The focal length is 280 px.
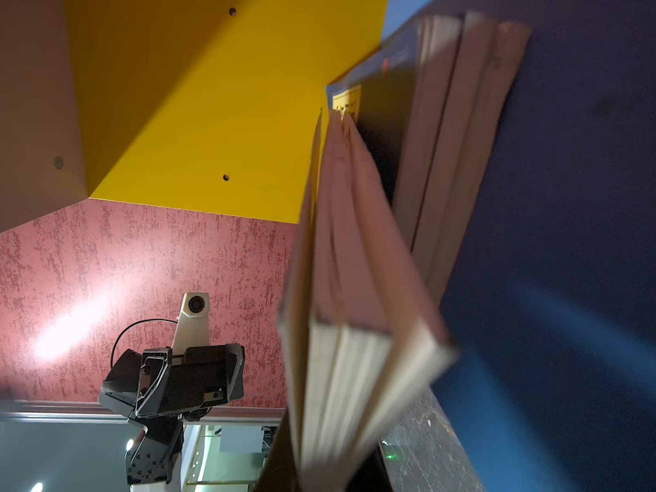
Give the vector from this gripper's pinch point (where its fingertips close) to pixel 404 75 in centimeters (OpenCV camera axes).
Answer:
(3.2, -10.3, 0.0)

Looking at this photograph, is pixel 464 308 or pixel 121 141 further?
pixel 121 141

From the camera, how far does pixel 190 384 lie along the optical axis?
34.9 cm

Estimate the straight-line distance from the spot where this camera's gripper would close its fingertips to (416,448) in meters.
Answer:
0.380

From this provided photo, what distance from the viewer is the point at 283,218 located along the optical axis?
29.2cm

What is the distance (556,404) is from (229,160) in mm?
271

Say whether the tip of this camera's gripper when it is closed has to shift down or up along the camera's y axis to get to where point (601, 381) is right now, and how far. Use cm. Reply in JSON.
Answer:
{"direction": "up", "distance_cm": 2.0}

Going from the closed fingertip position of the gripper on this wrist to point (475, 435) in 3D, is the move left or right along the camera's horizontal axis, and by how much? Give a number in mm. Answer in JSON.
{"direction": "right", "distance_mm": 56}

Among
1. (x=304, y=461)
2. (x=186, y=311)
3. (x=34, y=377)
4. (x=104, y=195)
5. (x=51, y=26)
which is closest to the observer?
(x=304, y=461)

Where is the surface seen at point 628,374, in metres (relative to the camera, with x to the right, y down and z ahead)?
(0.062, 0.025, 0.061)

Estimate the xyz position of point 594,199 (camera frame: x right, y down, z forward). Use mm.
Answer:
(65, -11, 70)

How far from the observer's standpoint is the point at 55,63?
20.1 cm

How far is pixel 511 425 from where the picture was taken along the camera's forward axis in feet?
0.284

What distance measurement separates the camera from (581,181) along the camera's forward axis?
73 millimetres

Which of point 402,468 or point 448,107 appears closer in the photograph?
point 448,107

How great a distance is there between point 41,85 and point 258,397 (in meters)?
0.819

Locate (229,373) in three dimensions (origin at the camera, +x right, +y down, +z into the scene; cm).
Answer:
(-13.0, 15.6, 36.2)

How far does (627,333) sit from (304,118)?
25.3cm

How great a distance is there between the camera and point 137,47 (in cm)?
22.1

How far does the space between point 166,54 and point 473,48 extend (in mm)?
249

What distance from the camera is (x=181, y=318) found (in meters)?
0.379

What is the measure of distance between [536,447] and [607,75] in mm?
91

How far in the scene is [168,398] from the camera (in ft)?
1.081

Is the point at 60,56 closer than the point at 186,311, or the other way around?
the point at 60,56

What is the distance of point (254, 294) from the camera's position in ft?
2.301

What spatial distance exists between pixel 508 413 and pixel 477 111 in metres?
0.091

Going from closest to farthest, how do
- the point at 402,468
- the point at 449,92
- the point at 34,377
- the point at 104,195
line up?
the point at 449,92 → the point at 104,195 → the point at 402,468 → the point at 34,377
